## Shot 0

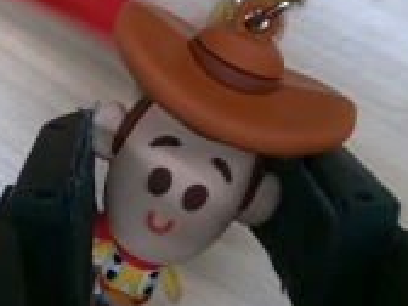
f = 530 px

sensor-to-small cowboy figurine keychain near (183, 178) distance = 0.087 m
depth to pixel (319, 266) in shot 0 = 0.082 m
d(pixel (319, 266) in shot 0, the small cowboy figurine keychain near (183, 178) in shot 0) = 0.025 m
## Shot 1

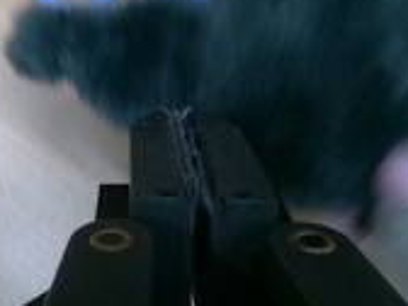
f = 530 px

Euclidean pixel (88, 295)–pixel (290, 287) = 0.025 m
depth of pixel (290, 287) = 0.067 m
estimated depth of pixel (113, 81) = 0.123 m
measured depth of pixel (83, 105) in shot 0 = 0.149 m
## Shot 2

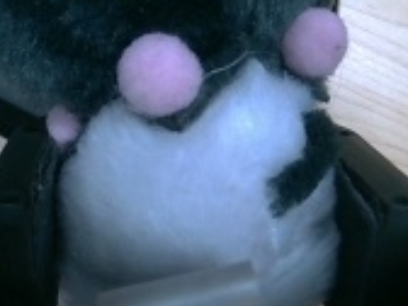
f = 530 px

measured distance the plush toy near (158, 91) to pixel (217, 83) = 0.011 m
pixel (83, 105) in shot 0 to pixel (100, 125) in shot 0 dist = 0.053 m
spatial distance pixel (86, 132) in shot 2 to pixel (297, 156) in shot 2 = 0.033 m
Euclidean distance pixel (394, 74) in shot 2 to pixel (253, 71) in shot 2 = 0.195 m
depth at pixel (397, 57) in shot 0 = 0.161 m
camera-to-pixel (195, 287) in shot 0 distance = 0.159 m
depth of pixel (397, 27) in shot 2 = 0.255 m
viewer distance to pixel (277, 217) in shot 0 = 0.097 m
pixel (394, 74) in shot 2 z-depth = 0.257 m
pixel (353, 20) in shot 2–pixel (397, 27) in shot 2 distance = 0.022 m
